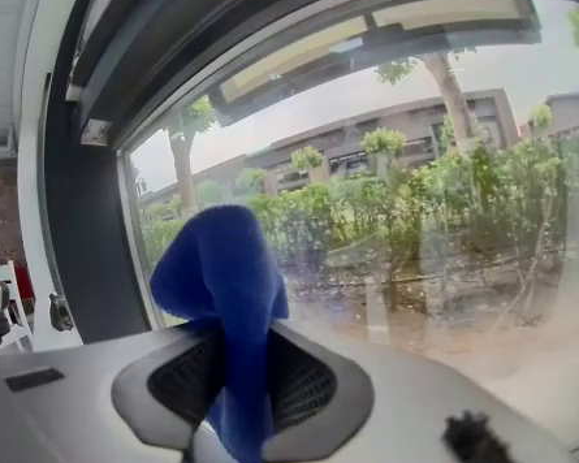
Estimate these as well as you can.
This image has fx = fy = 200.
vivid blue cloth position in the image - 217,311
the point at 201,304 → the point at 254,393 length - 0.055 m
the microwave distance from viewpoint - Microwave not found
